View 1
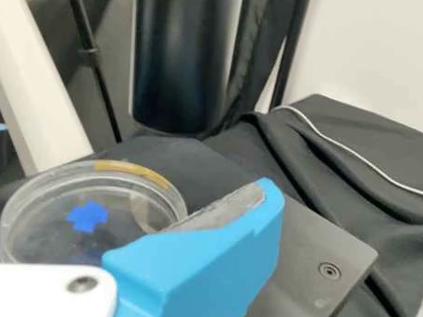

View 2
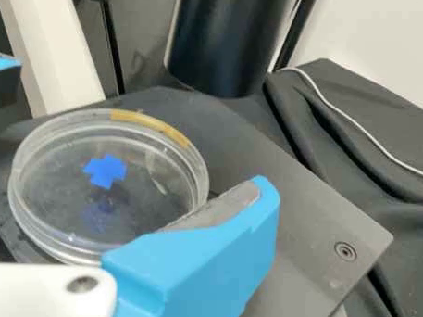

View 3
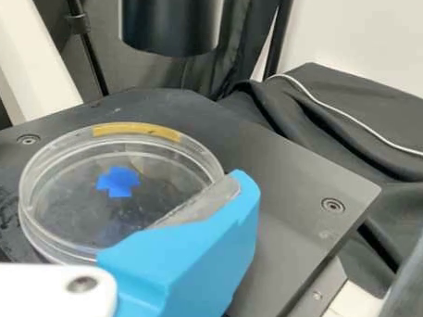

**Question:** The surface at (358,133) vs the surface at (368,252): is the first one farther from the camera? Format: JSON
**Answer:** {"value": true}

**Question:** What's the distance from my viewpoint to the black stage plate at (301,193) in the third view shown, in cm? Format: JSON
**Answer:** {"value_cm": 23}

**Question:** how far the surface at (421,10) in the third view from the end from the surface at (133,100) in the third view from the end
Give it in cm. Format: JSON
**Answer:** {"value_cm": 81}

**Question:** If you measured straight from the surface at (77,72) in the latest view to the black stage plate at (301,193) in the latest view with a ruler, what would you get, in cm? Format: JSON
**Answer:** {"value_cm": 85}

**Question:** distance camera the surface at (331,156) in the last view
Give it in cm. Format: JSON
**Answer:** {"value_cm": 62}

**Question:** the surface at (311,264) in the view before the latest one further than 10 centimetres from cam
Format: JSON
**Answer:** {"value": true}

